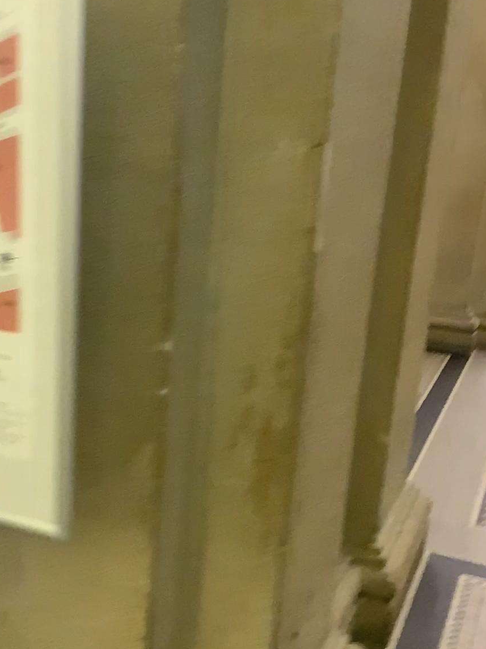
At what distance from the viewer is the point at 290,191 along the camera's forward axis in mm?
1508

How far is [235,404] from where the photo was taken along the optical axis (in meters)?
1.62

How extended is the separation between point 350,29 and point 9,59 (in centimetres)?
66

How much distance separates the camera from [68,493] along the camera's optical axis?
152cm

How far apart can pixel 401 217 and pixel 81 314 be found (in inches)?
50.4

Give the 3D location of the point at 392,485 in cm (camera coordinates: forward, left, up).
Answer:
(291, -48, -52)

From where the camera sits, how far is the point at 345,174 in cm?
164

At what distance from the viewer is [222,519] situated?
1.68 meters

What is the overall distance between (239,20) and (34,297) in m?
0.63

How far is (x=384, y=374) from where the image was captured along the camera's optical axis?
104 inches

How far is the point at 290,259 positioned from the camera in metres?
1.54

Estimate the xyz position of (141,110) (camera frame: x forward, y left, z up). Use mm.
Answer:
(1382, 155, 324)

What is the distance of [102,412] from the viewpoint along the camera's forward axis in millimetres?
1512

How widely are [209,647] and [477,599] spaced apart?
1.56 metres

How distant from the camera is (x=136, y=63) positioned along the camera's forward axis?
54.0 inches

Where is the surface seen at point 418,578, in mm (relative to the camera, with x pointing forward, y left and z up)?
(3120, -604, -879)
